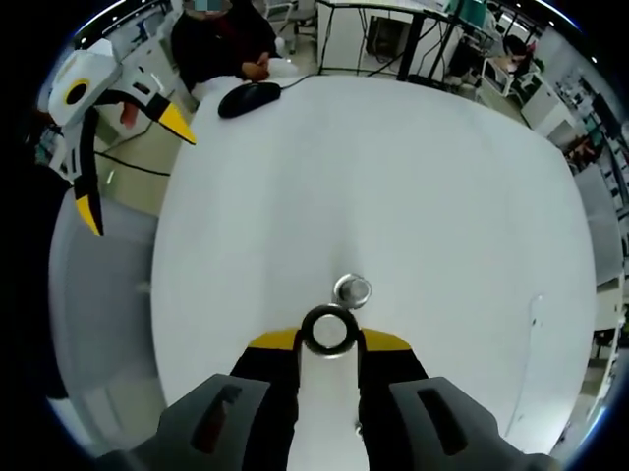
how far away is the large bolt near (353,288) from the camera in this shot
Answer:
approximately 0.148m
Between the spot at pixel (208,286) and the large bolt near (353,288), how far is it?
Answer:
approximately 0.165m
Is it the spot at pixel (404,110) or the spot at pixel (221,314) that's farther from the camera?
Answer:
the spot at pixel (404,110)
From the spot at pixel (380,164), how far is the spot at pixel (221,314)?
Answer:
approximately 0.265m
What's the range from the camera to the spot at pixel (380,164)?
Answer:
approximately 0.252m
Report the depth value at the spot at pixel (430,158).
Answer:
approximately 0.258m
